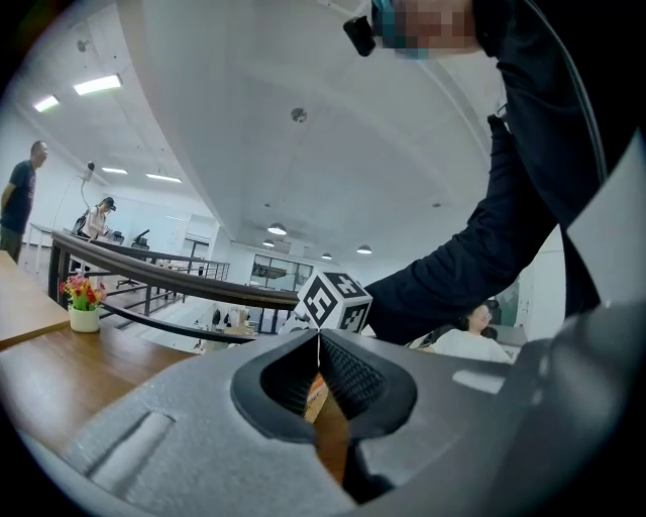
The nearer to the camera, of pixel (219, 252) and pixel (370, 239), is pixel (219, 252).
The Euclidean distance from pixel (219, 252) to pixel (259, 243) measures 2.57 m.
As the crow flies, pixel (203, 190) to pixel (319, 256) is 6.58 m.
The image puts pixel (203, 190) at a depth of 2.15 m.
